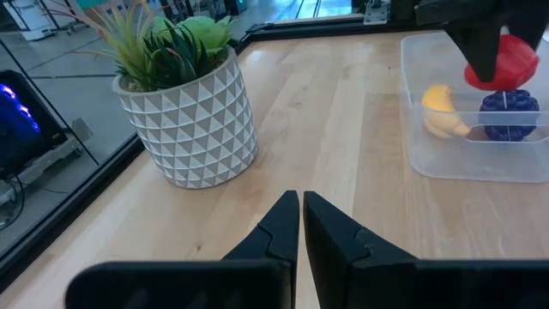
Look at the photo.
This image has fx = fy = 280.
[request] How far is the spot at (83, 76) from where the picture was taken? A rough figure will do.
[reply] 329cm.
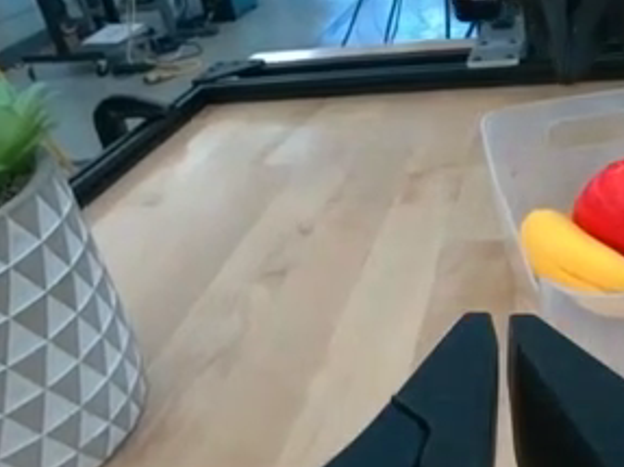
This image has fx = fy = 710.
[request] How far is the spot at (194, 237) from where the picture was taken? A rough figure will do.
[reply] 52cm.
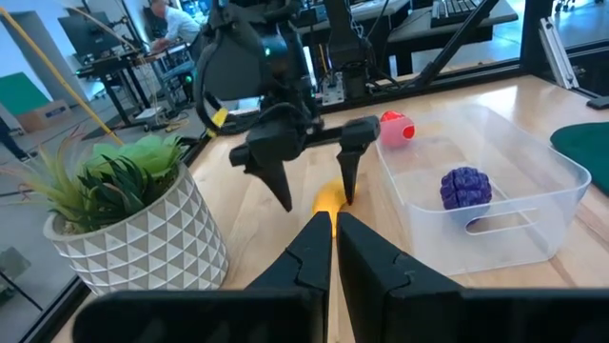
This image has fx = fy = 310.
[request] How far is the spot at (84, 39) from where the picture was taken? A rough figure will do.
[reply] 346cm.
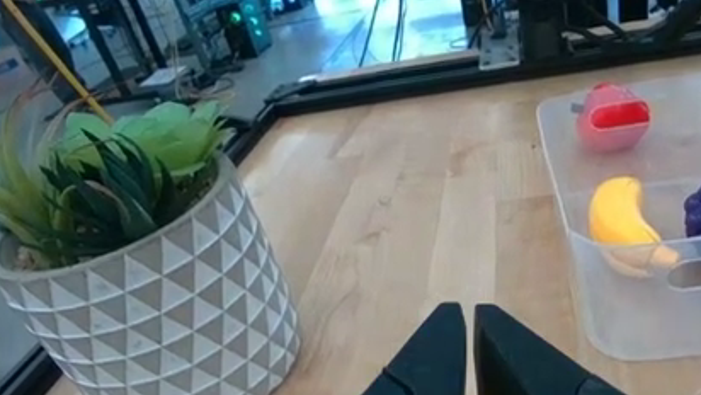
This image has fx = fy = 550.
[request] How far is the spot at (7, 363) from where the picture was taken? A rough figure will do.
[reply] 186cm.
